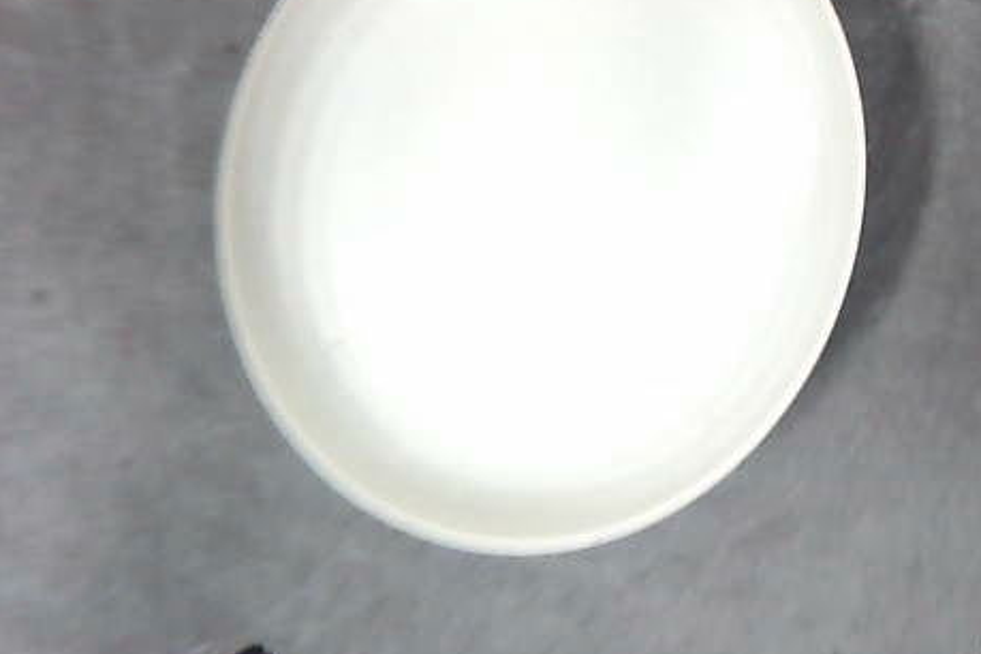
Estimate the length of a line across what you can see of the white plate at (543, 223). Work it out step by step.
True span ≈ 19.9 cm
Opposite edges: (216, 244), (858, 244)
Span in the image = 858 - 216 = 642 px
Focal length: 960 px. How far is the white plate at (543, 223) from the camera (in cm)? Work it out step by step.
Distance = focal length · true span / span in the image = 960 · 19.9 / 642 = 29.8 cm
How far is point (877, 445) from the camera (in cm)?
28.4
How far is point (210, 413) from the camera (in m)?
0.35
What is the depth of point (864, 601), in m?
0.29
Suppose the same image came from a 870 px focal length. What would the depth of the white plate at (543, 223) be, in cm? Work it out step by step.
Distance = focal length · true span / span in the image = 870 · 19.9 / 642 = 27.0 cm
